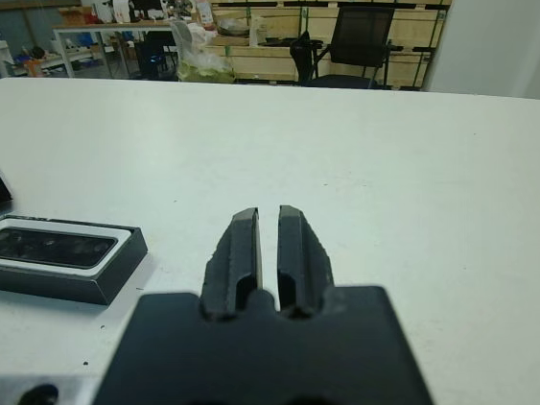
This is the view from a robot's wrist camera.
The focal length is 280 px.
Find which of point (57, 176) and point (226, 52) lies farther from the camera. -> point (226, 52)
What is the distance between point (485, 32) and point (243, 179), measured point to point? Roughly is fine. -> 2.6m
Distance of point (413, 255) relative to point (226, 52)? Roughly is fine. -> 2.8m
